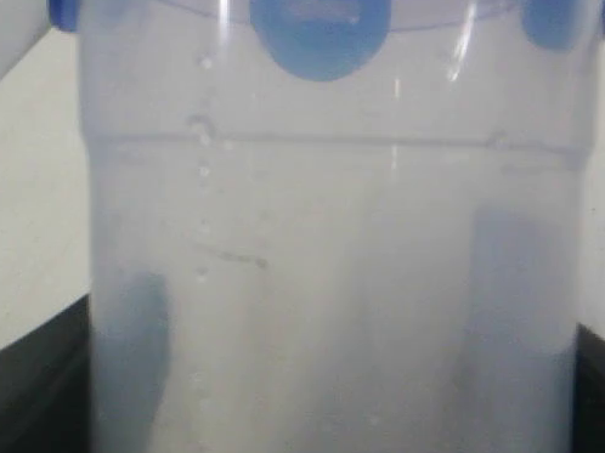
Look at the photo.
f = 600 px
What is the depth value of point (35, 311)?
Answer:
Approximately 25.7cm.
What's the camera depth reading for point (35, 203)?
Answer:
Approximately 30.8cm.
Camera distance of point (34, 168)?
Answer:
Approximately 33.0cm.
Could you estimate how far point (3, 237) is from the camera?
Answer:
Approximately 29.9cm.
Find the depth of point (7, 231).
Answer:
Approximately 30.1cm.
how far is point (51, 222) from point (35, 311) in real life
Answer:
Approximately 5.3cm.
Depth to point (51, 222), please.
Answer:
Approximately 29.4cm.
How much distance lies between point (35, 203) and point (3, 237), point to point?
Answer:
Approximately 2.2cm.
